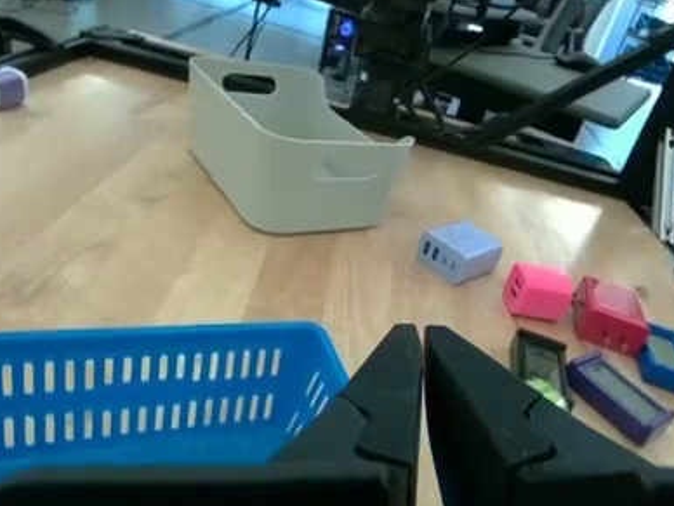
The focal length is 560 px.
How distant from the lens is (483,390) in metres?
0.076

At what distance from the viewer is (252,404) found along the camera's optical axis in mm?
270

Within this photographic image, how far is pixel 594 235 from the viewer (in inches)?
23.88

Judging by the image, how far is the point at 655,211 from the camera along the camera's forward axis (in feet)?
2.204

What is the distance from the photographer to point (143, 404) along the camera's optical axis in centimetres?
24.9

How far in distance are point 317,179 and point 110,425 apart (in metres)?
0.237

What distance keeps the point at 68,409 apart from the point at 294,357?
0.315ft

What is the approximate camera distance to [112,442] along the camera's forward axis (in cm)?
25.0

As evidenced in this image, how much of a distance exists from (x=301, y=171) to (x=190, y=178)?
126 millimetres

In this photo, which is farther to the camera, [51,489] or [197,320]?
[197,320]

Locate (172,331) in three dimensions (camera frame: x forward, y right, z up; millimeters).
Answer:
(240, -68, -33)

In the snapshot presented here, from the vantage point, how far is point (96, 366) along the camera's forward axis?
233 millimetres

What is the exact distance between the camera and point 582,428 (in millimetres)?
65

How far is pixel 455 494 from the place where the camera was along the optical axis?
8.3 cm

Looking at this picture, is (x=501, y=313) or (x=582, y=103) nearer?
(x=501, y=313)

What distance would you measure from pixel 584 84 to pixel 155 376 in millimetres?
656

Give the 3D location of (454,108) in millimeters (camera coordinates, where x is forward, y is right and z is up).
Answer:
(997, 211, 259)

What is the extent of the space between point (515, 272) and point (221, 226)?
22.9 cm

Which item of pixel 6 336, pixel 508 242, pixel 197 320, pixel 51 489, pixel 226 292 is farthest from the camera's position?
pixel 508 242

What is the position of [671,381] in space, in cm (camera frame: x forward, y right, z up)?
(37.9, 23.4, -9.0)

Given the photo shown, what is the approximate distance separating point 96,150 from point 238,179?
14.4 cm

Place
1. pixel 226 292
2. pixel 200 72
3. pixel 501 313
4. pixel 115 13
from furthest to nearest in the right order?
pixel 115 13 > pixel 200 72 > pixel 501 313 > pixel 226 292
